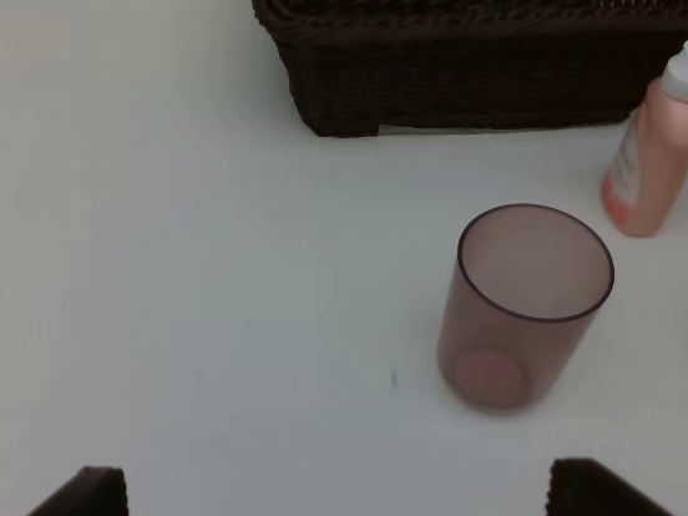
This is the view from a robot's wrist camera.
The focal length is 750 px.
| remaining end effector advance to the dark basket at (x=372, y=62) (centimeters) | 38.5 |
| range to the mauve cup from gripper tips (centimeters) | 27.6 |
| fingertips → the bottle (centimeters) | 37.3 |
| the dark basket at (x=372, y=62) lateral offset from the jaws (centimeters; count left as positive) | -3.3 |
| the dark basket at (x=372, y=62) up/down from approach axis (gripper frame) (centimeters; use signs: + is down) | -3.0 |
